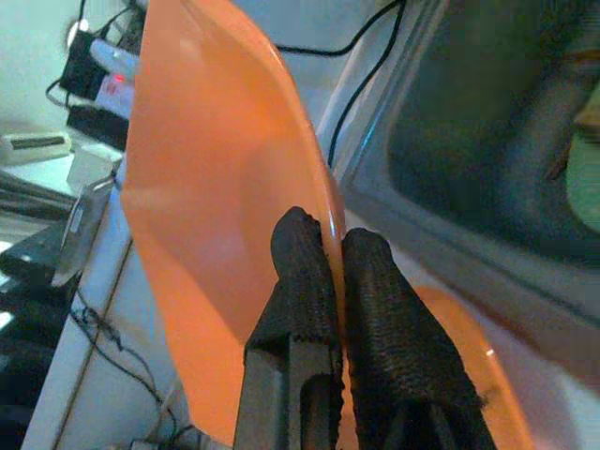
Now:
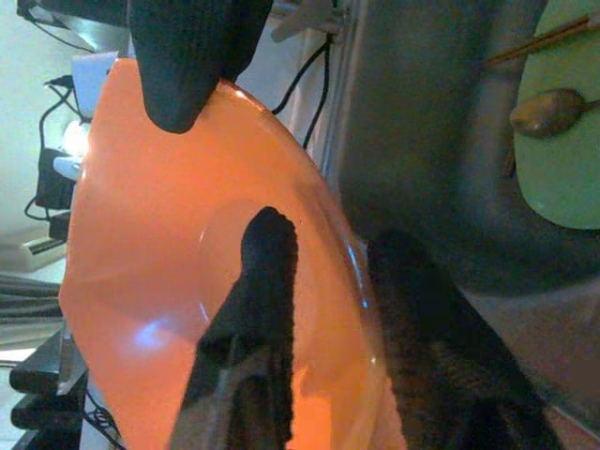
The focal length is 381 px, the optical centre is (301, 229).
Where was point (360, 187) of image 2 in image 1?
[407, 153]
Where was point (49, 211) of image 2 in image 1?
[69, 98]
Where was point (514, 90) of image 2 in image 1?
[583, 95]
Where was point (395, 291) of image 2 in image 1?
on the gripper
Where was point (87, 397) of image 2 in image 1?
[77, 295]
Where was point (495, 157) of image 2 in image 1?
[544, 158]
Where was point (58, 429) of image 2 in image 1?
[35, 321]
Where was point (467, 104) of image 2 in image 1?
[529, 98]
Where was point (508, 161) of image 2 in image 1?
[557, 164]
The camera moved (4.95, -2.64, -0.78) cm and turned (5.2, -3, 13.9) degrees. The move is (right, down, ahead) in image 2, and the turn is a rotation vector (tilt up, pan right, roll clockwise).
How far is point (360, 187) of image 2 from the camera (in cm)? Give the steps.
Same point in image 1: (407, 153)
Lens distortion: small
Corrected for the turn = (407, 153) rotated by (-5.2, 3, -13.9) degrees = (409, 162)
Disparity in x = 409 - 360 = 49 px
Pixels from centre = 409 - 301 = 108 px
Depth = (focal length × move right - pixels from centre × move ahead) / disparity = (381 × 4.95 - 108 × (-0.78)) / 49 = (1885.95 - (-84.24)) / 49 = 1970.19 / 49 = 40.2 cm
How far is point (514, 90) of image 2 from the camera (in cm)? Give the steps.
Same point in image 1: (583, 95)
Lens distortion: small
Corrected for the turn = (583, 95) rotated by (-5.2, 3, -13.9) degrees = (567, 63)
Disparity in x = 567 - 514 = 53 px
Pixels from centre = 567 - 301 = 266 px
Depth = (focal length × move right - pixels from centre × move ahead) / disparity = (381 × 4.95 - 266 × (-0.78)) / 53 = (1885.95 - (-207.48)) / 53 = 2093.43 / 53 = 39.5 cm
